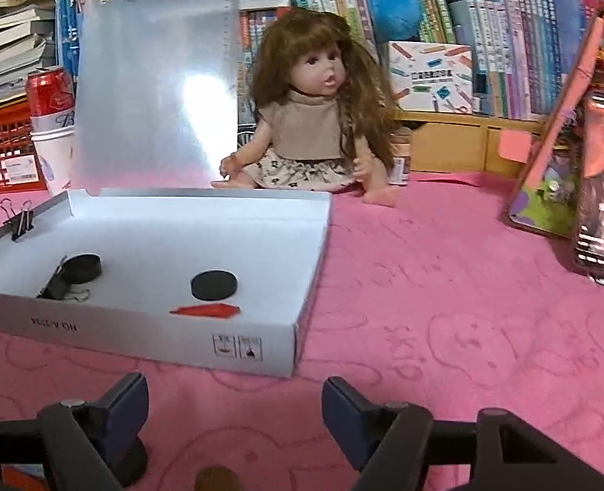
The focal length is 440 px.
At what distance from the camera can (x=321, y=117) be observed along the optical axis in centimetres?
51.1

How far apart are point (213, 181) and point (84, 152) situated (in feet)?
0.623

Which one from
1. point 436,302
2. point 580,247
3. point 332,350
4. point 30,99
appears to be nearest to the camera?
point 332,350

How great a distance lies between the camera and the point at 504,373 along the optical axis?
0.782 ft

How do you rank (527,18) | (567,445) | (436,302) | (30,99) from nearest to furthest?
1. (567,445)
2. (436,302)
3. (30,99)
4. (527,18)

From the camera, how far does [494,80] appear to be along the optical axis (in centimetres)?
56.1

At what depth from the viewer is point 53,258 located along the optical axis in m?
0.362

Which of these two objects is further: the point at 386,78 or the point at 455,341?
the point at 386,78

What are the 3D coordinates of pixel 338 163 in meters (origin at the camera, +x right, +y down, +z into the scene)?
(0.045, -0.098, 0.533)

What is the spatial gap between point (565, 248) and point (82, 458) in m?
0.455

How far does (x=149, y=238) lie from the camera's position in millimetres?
399

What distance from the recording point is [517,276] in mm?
346

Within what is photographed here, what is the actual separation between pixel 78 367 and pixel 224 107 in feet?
1.328

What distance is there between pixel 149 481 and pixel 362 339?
153 mm

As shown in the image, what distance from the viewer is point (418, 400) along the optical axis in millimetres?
221

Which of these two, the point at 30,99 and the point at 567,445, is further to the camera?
the point at 30,99

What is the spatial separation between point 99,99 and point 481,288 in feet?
1.678

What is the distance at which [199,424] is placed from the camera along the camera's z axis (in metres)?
0.203

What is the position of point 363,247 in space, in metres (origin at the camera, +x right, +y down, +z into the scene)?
(0.055, 0.002, 0.395)

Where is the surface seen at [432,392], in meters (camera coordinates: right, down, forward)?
(0.073, 0.078, 0.226)

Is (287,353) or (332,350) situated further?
(332,350)

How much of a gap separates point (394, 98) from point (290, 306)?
35.4cm

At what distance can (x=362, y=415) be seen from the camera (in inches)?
3.74
